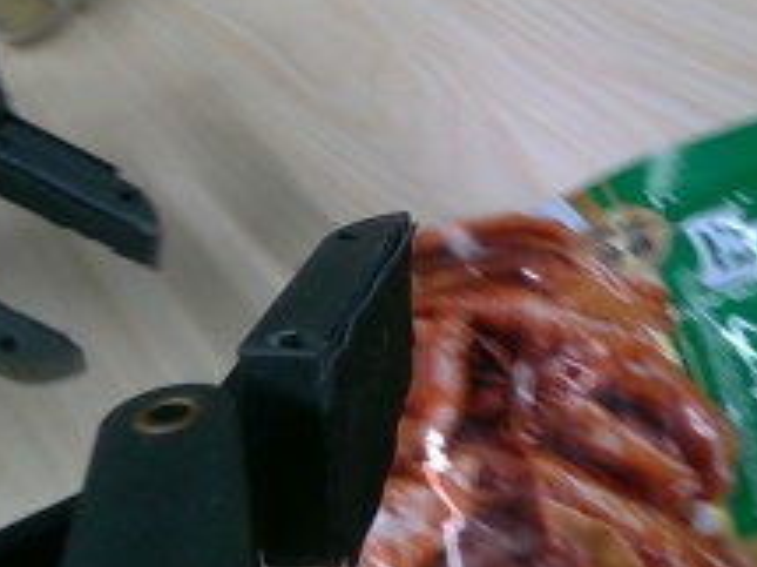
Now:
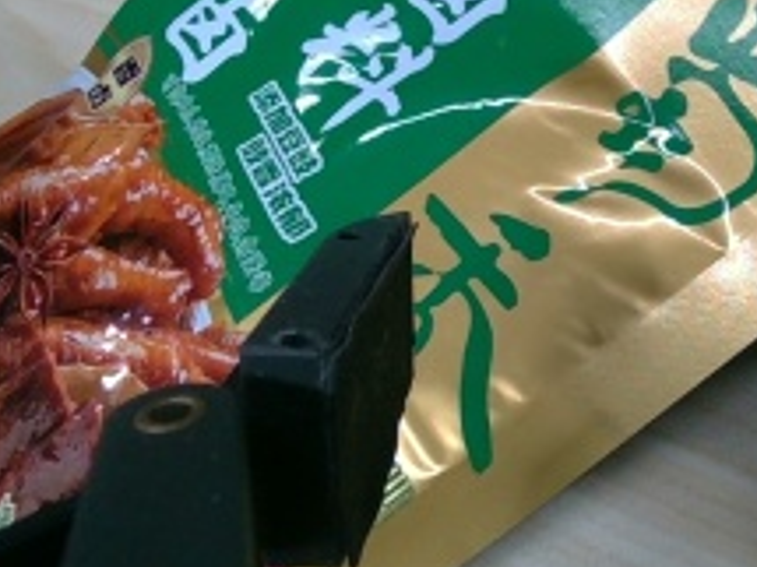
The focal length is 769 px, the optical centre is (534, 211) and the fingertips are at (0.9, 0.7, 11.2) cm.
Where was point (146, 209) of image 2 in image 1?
[653, 390]
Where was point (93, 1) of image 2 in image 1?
[576, 139]
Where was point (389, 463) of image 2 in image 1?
out of view
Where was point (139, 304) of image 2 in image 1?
[642, 480]
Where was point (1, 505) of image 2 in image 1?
out of view
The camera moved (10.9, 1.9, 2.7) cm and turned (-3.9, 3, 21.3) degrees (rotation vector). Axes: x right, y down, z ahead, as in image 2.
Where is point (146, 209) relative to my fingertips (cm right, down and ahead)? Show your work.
In image 1: (653, 390)
Lens distortion: small
Without the rotation = (653, 390) rotated by (3.9, -3, -21.3) degrees = (658, 289)
Parallax in x = 658 − 146 = 512 px
Pixels from centre = 658 − 534 = 124 px
Depth = (focal length × move right − pixels from centre × move ahead) ÷ parallax = (769 × 10.9 − 124 × 2.7) ÷ 512 = (8382.1 − 334.8) ÷ 512 = 8047.3 ÷ 512 = 15.7 cm
Right of the camera = (x − centre x) × depth ÷ focal length = (146 − 534) × 15.7 ÷ 769 = -7.9 cm
Down from the camera = (y − centre y) × depth ÷ focal length = (209 − 211) × 15.7 ÷ 769 = 0.0 cm
Offset = (right, down, depth) − fingertips = (-7.9, 0.0, 15.7) − (0.9, 0.7, 11.2) = (-8.8, -0.7, 4.5) cm
Between the fingers? no
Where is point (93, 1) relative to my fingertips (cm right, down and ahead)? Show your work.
In image 1: (576, 139)
Lens distortion: small
Without the rotation = (576, 139) rotated by (3.9, -3, -21.3) degrees = (498, 84)
Parallax in x = 498 − 93 = 405 px
Pixels from centre = 498 − 534 = -36 px
Depth = (focal length × move right − pixels from centre × move ahead) ÷ parallax = (769 × 10.9 − (-36) × 2.7) ÷ 405 = (8382.1 − (-97.2)) ÷ 405 = 8479.3 ÷ 405 = 20.9 cm
Right of the camera = (x − centre x) × depth ÷ focal length = (93 − 534) × 20.9 ÷ 769 = -12.0 cm
Down from the camera = (y − centre y) × depth ÷ focal length = (1 − 211) × 20.9 ÷ 769 = -5.7 cm
Offset = (right, down, depth) − fingertips = (-12.0, -5.7, 20.9) − (0.9, 0.7, 11.2) = (-12.9, -6.4, 9.7) cm
Between the fingers? no
